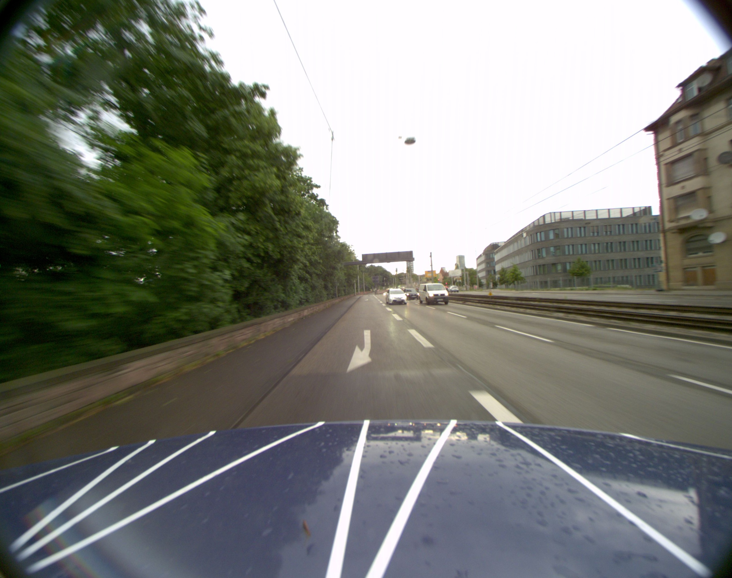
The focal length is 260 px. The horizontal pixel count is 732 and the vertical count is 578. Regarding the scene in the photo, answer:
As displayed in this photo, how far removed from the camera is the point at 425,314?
52.1 ft

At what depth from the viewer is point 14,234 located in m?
3.52

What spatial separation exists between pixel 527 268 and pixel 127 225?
236 feet

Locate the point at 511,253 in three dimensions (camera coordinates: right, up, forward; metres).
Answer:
(41.35, 11.12, 74.07)

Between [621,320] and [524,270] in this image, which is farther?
[524,270]

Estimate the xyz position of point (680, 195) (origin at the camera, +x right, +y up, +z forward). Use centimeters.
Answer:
(2721, 835, 2232)

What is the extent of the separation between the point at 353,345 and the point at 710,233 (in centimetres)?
3201

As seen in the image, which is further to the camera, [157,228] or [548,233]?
[548,233]

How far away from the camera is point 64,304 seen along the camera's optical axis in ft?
12.9

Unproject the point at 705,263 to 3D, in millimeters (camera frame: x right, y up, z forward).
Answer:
(28319, 2372, 21513)

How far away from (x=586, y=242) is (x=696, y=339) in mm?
61825

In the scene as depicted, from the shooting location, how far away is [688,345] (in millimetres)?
6295

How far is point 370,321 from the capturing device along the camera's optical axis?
1380 centimetres

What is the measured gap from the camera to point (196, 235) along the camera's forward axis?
623cm

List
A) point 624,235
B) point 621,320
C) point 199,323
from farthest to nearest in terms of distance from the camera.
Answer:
1. point 624,235
2. point 621,320
3. point 199,323

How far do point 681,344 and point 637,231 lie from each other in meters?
70.1

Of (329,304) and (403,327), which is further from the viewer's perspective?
(329,304)

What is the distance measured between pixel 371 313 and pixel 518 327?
9.52 m

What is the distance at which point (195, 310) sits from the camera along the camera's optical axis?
6.43 metres

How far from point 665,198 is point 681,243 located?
4545mm

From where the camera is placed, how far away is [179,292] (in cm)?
688

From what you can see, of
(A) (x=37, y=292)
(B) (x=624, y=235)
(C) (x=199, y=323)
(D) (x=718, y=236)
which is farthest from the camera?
(B) (x=624, y=235)

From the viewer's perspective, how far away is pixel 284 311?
47.8 ft
